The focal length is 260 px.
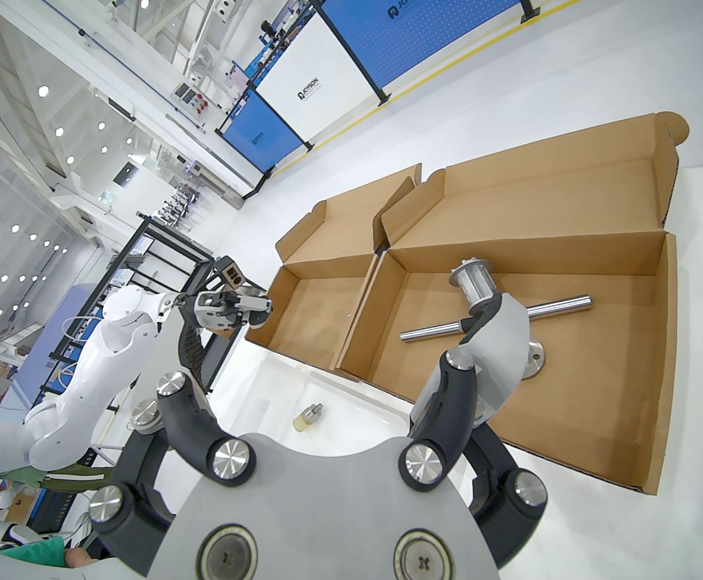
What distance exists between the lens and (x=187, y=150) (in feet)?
10.477

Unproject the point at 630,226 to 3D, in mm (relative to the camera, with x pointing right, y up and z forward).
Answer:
(274, 55, 241)

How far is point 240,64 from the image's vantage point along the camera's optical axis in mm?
4089

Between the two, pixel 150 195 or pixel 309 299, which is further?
pixel 150 195

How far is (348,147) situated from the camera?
283.5 cm

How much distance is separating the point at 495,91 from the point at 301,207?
191.2 centimetres

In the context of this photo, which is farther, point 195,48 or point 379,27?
point 195,48

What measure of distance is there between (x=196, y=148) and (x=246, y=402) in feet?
11.778

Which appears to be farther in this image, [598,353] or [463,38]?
[463,38]

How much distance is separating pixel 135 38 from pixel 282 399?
4.138m

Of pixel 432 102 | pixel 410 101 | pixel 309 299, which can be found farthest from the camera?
pixel 410 101

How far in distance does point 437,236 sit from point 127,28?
13.814 ft

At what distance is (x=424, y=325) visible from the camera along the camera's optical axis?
403 mm

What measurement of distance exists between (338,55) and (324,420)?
3.429m

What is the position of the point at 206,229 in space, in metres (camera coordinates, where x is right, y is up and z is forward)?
(-2.320, 0.856, 4.253)

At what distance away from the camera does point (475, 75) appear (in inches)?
77.54

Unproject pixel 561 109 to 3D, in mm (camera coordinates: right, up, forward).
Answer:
(1086, 887, 1273)

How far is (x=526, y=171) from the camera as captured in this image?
1.427 feet

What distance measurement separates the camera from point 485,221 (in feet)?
1.250

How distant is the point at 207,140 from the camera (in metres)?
3.218

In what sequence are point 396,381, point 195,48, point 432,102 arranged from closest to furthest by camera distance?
point 396,381 < point 432,102 < point 195,48

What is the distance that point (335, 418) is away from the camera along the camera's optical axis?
0.428 m

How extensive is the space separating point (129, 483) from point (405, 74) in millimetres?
3502
